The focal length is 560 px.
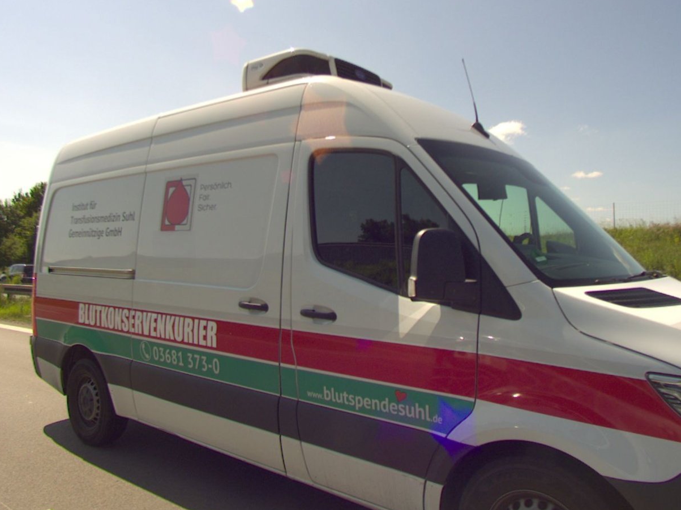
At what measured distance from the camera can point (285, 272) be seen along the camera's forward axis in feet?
12.7

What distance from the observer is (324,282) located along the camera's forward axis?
151 inches

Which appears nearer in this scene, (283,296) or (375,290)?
(283,296)

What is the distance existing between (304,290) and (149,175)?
5.38 feet

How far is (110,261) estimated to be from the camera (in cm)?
467

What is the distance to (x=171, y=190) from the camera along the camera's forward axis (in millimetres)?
4123

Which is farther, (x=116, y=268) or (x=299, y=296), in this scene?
(x=116, y=268)

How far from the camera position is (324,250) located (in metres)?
5.14

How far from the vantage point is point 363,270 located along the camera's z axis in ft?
16.1

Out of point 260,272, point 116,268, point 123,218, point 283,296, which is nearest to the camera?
point 283,296

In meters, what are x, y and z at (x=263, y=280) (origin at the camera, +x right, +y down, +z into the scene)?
(-0.50, 0.16, 3.64)

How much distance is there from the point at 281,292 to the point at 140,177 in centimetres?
159

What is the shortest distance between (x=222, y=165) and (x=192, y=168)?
1.05 feet

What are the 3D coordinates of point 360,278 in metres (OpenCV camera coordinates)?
(0.16, 0.19, 4.76)

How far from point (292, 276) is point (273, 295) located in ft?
1.39

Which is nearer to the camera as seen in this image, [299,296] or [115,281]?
[299,296]

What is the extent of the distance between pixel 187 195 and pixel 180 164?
1.13 ft

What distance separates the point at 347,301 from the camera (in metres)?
3.60

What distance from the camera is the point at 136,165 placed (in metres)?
4.35

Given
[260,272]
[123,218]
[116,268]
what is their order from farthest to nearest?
[116,268] → [123,218] → [260,272]

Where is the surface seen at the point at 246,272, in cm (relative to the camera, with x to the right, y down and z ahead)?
(-64, 12, 379)

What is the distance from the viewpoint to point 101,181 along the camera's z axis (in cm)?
449

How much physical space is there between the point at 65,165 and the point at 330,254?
2492 millimetres
